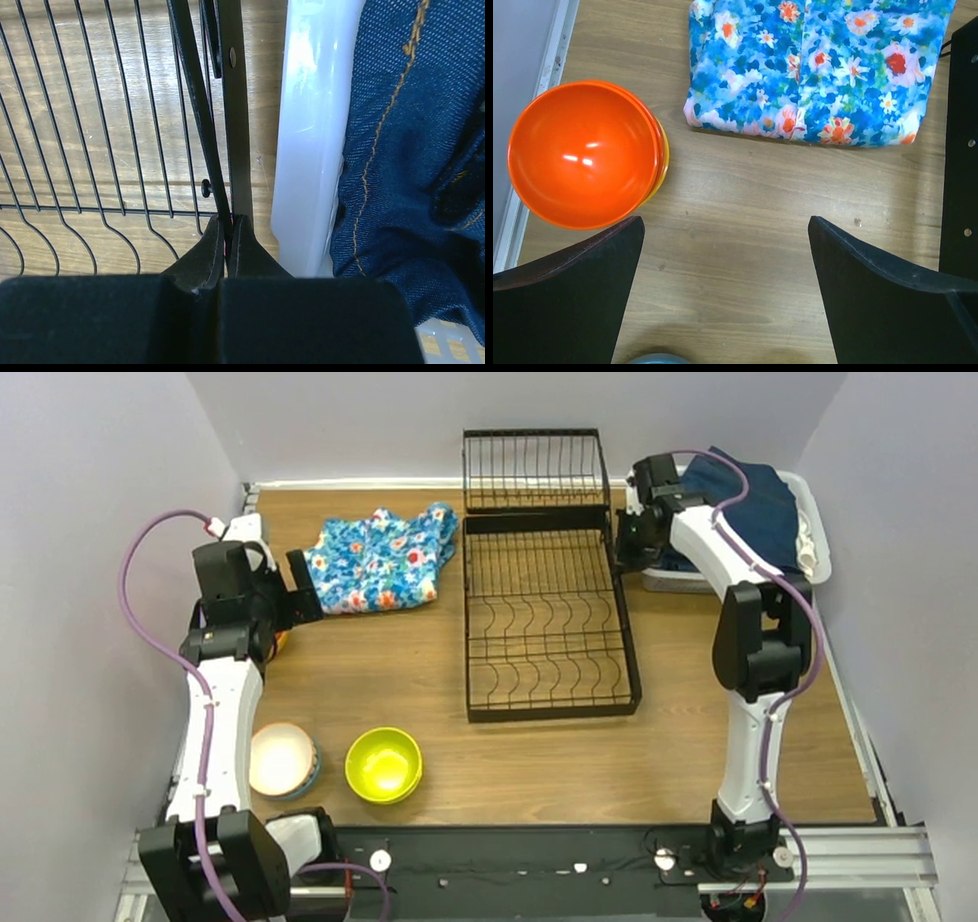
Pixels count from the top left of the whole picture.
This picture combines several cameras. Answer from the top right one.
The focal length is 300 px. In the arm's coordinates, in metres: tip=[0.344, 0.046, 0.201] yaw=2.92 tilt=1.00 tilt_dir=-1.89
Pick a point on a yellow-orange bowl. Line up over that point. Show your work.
Yellow-orange bowl: pixel (666, 155)
Where the gripper would land: (709, 221)
Error right in the image ≈ -0.041 m
Error up in the image ≈ 0.058 m
Image right, in the arm's axes = (cos(yaw), sin(yaw)) = (cos(2.92), sin(2.92)) = (-0.976, 0.220)
Image up, in the arm's axes = (-sin(yaw), cos(yaw)) = (-0.220, -0.976)
Move = error right × image right + error up × image up = -0.041 × (-0.976, 0.220) + 0.058 × (-0.220, -0.976) = (0.027, -0.066) m
Goal = tip + move = (0.344, 0.046) + (0.027, -0.066) = (0.371, -0.020) m
Distance to move = √(0.027² + (-0.066)²) = 0.071 m
Already lined up (within 0.02 m)? 0.071 ≥ 0.02, so no
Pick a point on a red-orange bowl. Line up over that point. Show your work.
Red-orange bowl: pixel (584, 152)
Where the gripper would land: (709, 221)
Error right in the image ≈ -0.107 m
Error up in the image ≈ 0.058 m
Image right, in the arm's axes = (cos(yaw), sin(yaw)) = (cos(2.92), sin(2.92)) = (-0.976, 0.220)
Image up, in the arm's axes = (-sin(yaw), cos(yaw)) = (-0.220, -0.976)
Move = error right × image right + error up × image up = -0.107 × (-0.976, 0.220) + 0.058 × (-0.220, -0.976) = (0.092, -0.080) m
Goal = tip + move = (0.344, 0.046) + (0.092, -0.080) = (0.436, -0.034) m
Distance to move = √(0.092² + (-0.080)²) = 0.122 m
Already lined up (within 0.02 m)? 0.122 ≥ 0.02, so no
